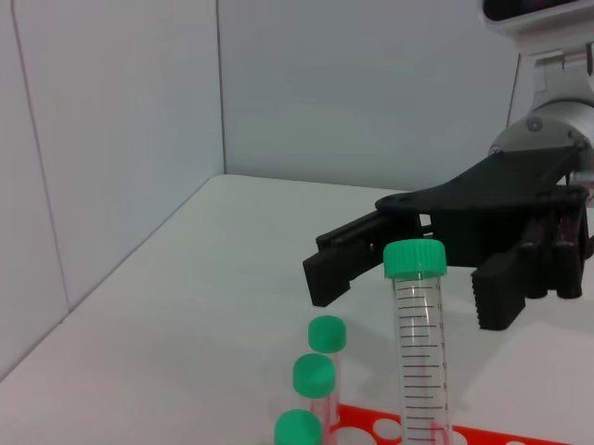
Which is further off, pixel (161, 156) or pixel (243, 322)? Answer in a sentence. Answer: Out of pixel (161, 156) and pixel (243, 322), the one further from the camera is pixel (161, 156).
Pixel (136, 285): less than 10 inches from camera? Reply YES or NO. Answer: NO.
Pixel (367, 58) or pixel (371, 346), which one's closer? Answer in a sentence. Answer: Between pixel (371, 346) and pixel (367, 58), the one closer to the camera is pixel (371, 346).
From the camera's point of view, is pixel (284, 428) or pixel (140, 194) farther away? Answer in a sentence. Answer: Looking at pixel (140, 194) and pixel (284, 428), the one further back is pixel (140, 194).
